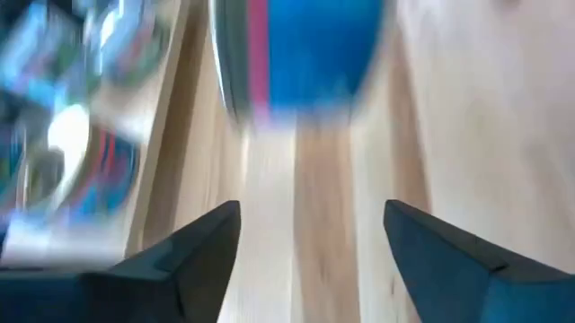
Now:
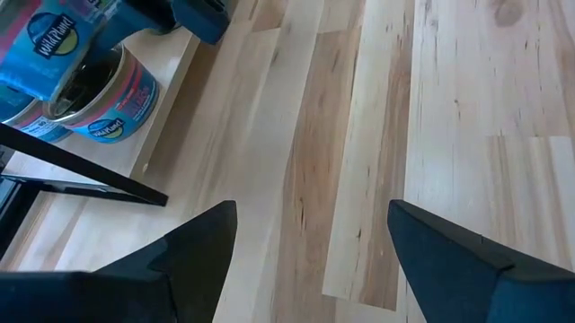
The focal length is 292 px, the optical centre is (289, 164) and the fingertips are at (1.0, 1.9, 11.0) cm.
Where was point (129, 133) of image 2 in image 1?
[117, 204]
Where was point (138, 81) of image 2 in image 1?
[113, 152]
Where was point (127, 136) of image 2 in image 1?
[115, 208]
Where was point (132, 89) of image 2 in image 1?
[108, 162]
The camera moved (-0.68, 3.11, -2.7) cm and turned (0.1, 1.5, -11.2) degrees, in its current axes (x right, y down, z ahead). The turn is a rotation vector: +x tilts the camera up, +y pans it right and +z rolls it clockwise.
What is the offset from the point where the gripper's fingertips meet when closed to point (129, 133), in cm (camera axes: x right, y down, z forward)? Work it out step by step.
In image 1: (117, 204)
Lens distortion: small
Corrected for the turn = (117, 204) rotated by (-0.1, -1.5, 11.2) degrees = (102, 170)
Parallax in y = 170 - 133 = 37 px
Pixels from centre = 170 - 164 = 6 px
Depth = (focal length · move down - pixels from centre · move ahead) / parallax = (292 · 3.11 - 6 · (-2.7)) / 37 = (908.12 - (-16.2)) / 37 = 924.32 / 37 = 25.0 cm
Right of the camera = (x - centre x) · depth / focal length = (129 - 289) · 25.0 / 292 = -13.7 cm
Down from the camera = (y - centre y) · depth / focal length = (133 - 164) · 25.0 / 292 = -2.7 cm
Offset = (right, down, depth) - fingertips = (-13.7, -2.7, 25.0) - (1.0, 1.9, 11.0) = (-14.7, -4.6, 14.0) cm
Between the fingers? no
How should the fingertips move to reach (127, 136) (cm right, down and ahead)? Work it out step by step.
In image 1: (115, 208)
Lens distortion: small
Corrected for the turn = (115, 208) rotated by (-0.1, -1.5, 11.2) degrees = (99, 173)
Parallax in y = 173 - 136 = 37 px
Pixels from centre = 173 - 164 = 9 px
Depth = (focal length · move down - pixels from centre · move ahead) / parallax = (292 · 3.11 - 9 · (-2.7)) / 37 = (908.12 - (-24.3)) / 37 = 932.42 / 37 = 25.2 cm
Right of the camera ≈ -14.2 cm
Down from the camera ≈ -2.4 cm
Offset = (right, down, depth) - fingertips = (-14.2, -2.4, 25.2) - (1.0, 1.9, 11.0) = (-15.2, -4.3, 14.2) cm
Between the fingers? no
